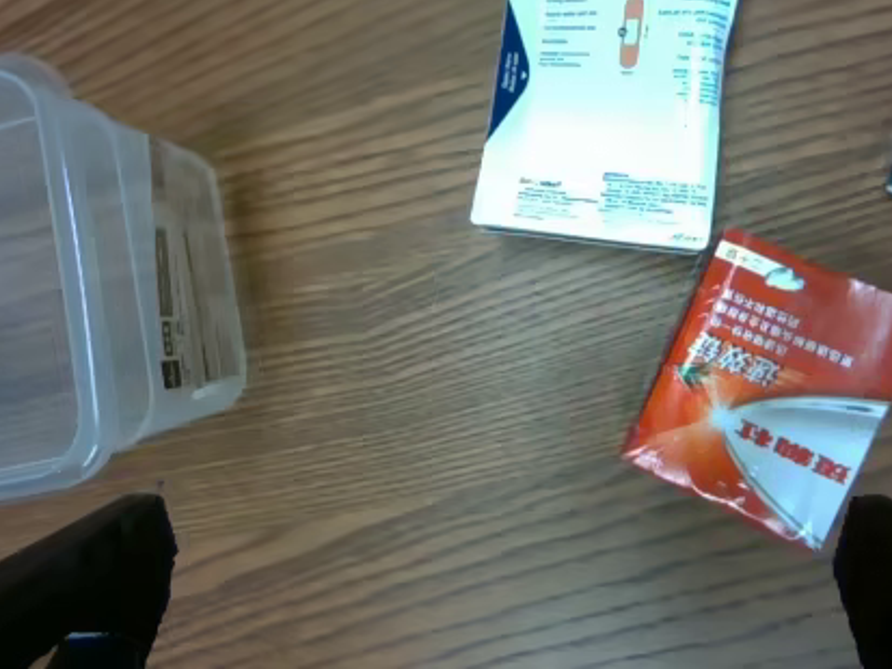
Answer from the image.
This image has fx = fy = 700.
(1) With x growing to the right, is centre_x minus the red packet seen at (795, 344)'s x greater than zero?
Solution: No
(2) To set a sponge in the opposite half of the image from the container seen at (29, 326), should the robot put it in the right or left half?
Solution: Right
